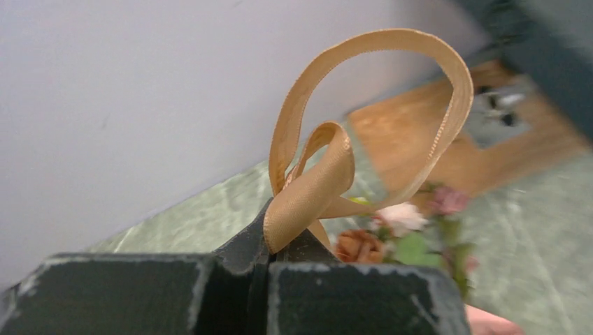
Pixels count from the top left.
From the viewpoint of this photo, the surface at x=109, y=262 is 0.034 m away.
The depth of the surface at x=514, y=176 exceeds that of the surface at x=302, y=24 by 0.139 m.
The distance from the camera to the surface at x=35, y=195 is 0.354 m.
